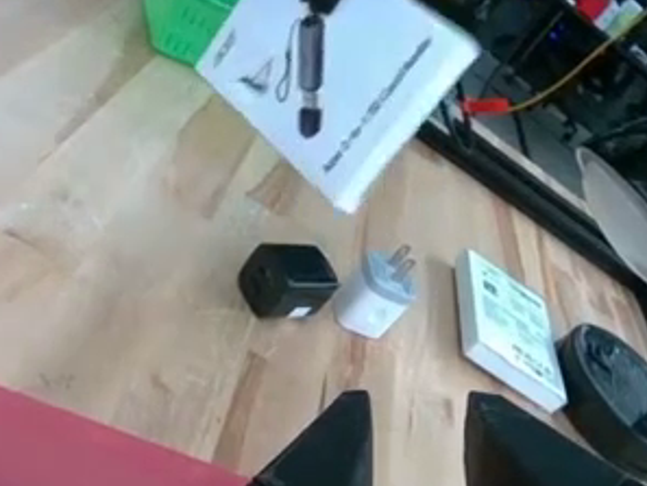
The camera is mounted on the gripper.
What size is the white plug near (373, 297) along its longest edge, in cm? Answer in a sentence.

The longest measurement of the white plug near (373, 297) is around 5.9 centimeters.

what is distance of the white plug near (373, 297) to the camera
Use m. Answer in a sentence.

The white plug near (373, 297) has a depth from the camera of 0.403 meters.

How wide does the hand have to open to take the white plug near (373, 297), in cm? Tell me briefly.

The width of the white plug near (373, 297) is 3.6 centimeters.

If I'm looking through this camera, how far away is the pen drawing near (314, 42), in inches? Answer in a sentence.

The z-distance from the camera to the pen drawing near (314, 42) is 12.3 inches.

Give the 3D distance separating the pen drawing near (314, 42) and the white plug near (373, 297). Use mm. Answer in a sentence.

In the real scene, the pen drawing near (314, 42) and the white plug near (373, 297) are separated by 146 millimeters, point to point.

